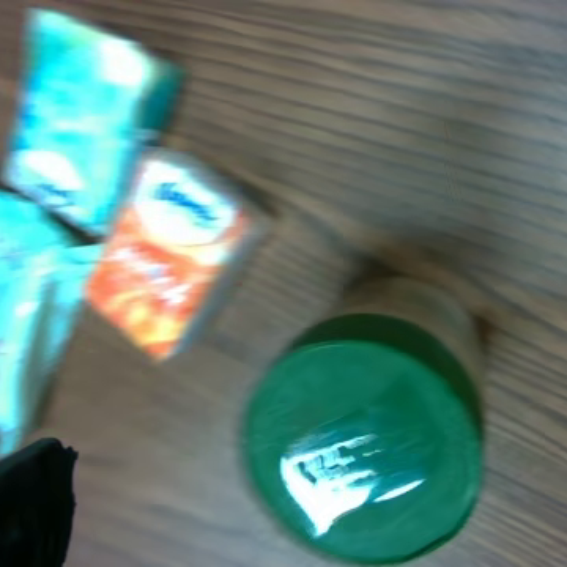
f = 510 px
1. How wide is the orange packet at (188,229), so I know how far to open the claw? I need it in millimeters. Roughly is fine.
about 50 millimetres
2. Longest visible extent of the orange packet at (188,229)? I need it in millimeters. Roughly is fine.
about 76 millimetres
